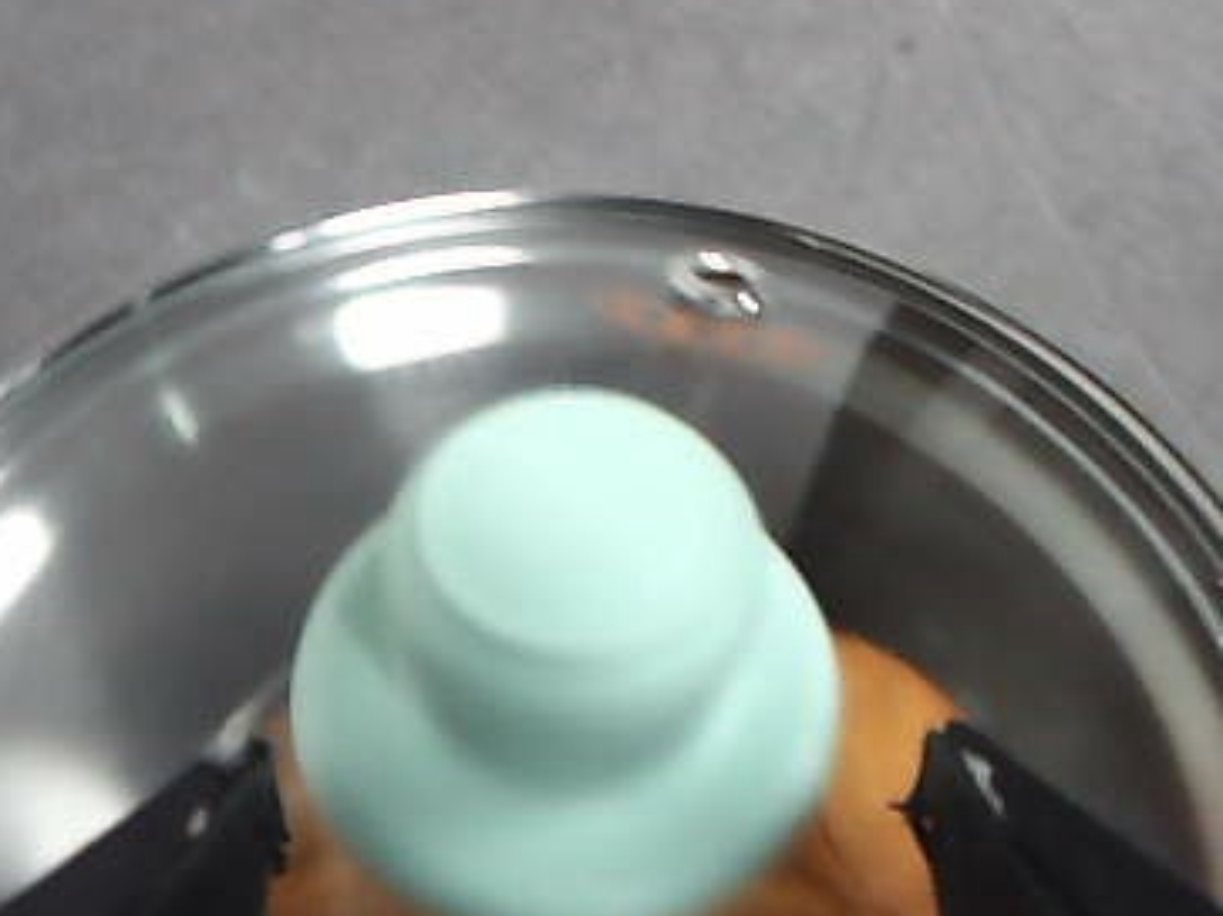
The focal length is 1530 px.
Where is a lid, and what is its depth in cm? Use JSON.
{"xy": [79, 587], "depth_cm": 18.3}
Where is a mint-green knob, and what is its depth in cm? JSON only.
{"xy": [564, 671], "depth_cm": 11.7}
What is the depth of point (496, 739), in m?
0.123
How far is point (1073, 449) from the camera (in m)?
0.185
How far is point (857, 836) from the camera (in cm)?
15.7
